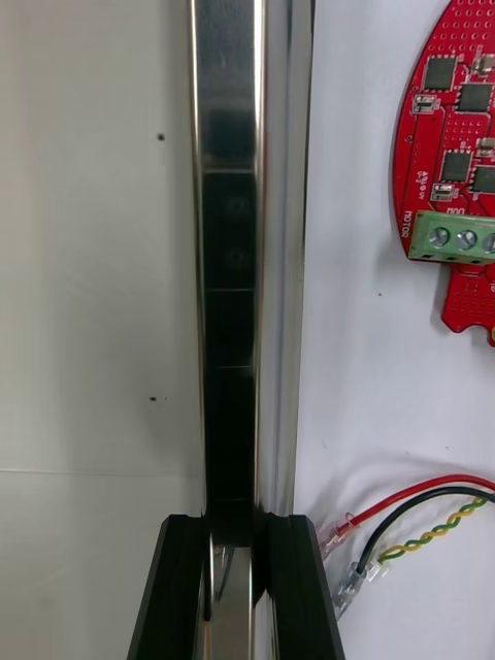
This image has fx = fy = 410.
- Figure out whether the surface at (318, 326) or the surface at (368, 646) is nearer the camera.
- The surface at (318, 326)
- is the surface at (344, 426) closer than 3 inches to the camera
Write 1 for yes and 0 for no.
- 0
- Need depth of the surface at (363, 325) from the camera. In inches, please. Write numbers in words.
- Four inches
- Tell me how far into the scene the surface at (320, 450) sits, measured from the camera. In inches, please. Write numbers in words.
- Four inches
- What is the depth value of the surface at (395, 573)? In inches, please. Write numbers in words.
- Five inches
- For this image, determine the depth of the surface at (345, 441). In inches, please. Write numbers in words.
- Four inches
